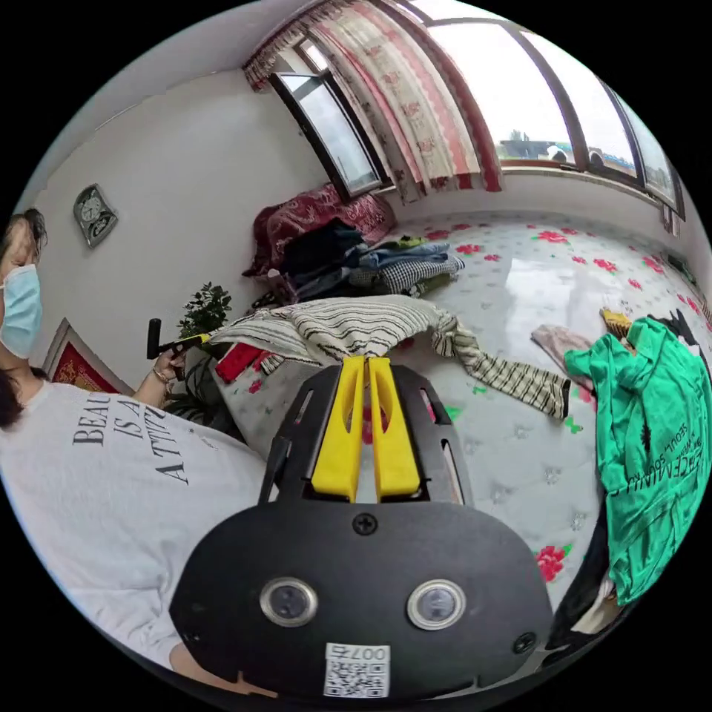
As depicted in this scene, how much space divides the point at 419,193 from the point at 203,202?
6.435 feet

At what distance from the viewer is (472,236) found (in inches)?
47.31

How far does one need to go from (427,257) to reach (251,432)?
1079 millimetres

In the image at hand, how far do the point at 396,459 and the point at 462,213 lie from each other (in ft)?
7.27

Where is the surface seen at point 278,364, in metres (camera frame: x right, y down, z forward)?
(-0.404, 0.008, 1.029)

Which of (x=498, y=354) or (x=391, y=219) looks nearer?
(x=498, y=354)

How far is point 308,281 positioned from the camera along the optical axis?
45.50 inches

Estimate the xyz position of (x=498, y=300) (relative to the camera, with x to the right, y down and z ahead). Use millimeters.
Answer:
(594, -260, 730)

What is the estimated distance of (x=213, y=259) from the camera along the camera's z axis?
1.42m

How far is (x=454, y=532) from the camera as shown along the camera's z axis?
0.04 meters

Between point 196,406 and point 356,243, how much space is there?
1835 millimetres

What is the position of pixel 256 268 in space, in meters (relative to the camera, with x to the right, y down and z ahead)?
(-0.898, -0.848, 1.623)

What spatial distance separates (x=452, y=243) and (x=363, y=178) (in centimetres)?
127.1

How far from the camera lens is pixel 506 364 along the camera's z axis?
0.54 meters

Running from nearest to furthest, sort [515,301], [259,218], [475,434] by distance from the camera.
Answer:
[475,434]
[515,301]
[259,218]

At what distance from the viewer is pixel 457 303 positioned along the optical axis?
818mm

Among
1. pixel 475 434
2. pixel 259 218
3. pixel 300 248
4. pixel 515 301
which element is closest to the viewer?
pixel 475 434

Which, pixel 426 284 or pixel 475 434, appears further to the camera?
pixel 426 284

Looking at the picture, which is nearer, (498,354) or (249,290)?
(498,354)

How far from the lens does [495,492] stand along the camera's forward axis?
13.80 inches

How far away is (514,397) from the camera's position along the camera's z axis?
47.5 cm

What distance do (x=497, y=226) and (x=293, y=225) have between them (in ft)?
5.29

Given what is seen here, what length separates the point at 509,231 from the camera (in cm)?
108.0
